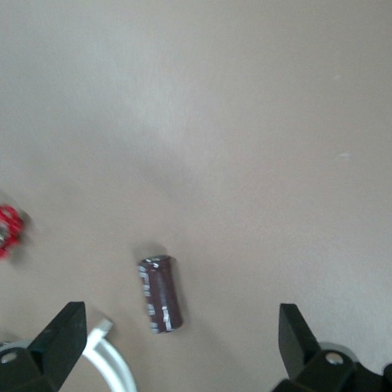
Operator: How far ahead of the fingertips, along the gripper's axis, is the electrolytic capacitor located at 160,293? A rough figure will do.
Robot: 11 cm more.
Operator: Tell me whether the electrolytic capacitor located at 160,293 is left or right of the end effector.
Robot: That's left.
